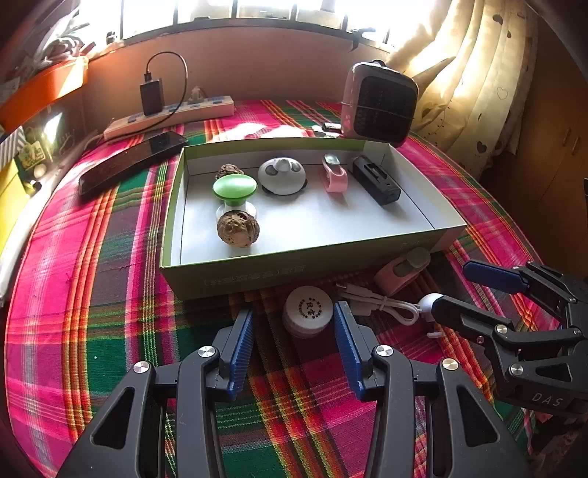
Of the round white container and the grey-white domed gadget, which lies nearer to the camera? the round white container
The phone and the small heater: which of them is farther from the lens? the small heater
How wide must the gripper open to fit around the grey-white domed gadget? 4.6cm
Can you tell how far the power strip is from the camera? 31.8cm
